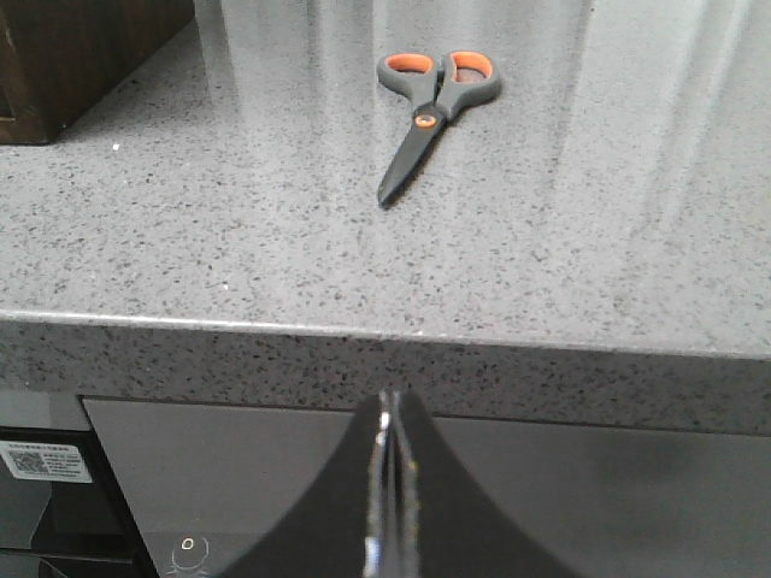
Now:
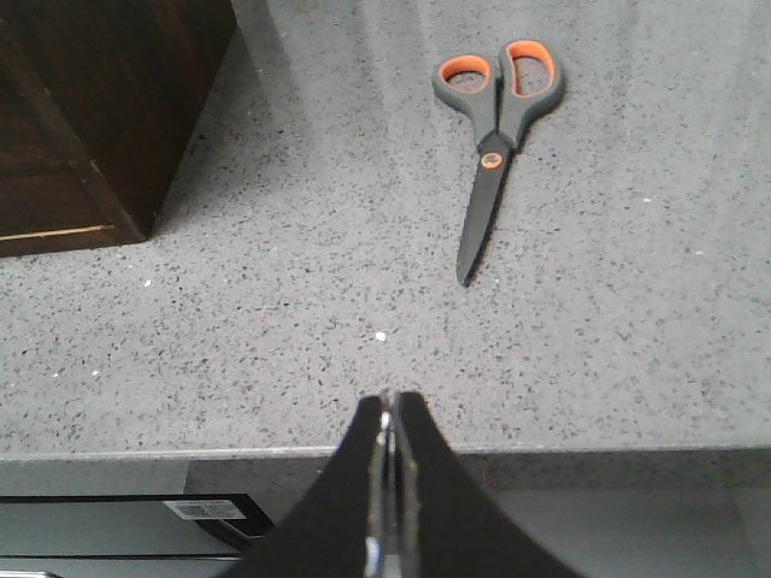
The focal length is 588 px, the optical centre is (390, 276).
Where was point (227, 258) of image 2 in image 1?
[132, 165]
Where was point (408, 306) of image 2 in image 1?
[322, 218]
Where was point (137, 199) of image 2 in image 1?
[48, 97]
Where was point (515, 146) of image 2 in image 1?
[449, 117]
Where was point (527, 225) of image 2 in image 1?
[453, 174]
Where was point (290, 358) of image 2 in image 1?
[182, 246]
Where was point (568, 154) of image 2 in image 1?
[498, 132]
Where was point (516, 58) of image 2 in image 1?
[458, 65]
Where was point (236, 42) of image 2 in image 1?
[190, 27]
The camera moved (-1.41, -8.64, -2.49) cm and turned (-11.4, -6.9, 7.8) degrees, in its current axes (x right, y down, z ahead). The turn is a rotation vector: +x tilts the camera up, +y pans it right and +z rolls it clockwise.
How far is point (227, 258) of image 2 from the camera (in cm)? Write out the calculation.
Same point in image 1: (132, 165)
Lens distortion: small
Without the rotation = (132, 165) rotated by (11.4, 6.9, -7.8) degrees = (181, 79)
Disparity in y = 79 - 258 = -179 px
Pixels from centre = 79 - 276 = -197 px
Depth = (focal length * move down - pixels from centre * move ahead) / disparity = (588 * (-8.64) - (-197) * (-2.49)) / (-179) = (-5080.32 - 490.53) / (-179) = -5570.85 / (-179) = 31.1 cm
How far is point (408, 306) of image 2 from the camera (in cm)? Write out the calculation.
Same point in image 1: (322, 218)
Lens distortion: small
Without the rotation = (322, 218) rotated by (11.4, 6.9, -7.8) degrees = (376, 102)
Disparity in y = 102 - 306 = -204 px
Pixels from centre = 102 - 276 = -174 px
Depth = (focal length * move down - pixels from centre * move ahead) / disparity = (588 * (-8.64) - (-174) * (-2.49)) / (-204) = (-5080.32 - 433.26) / (-204) = -5513.58 / (-204) = 27.0 cm
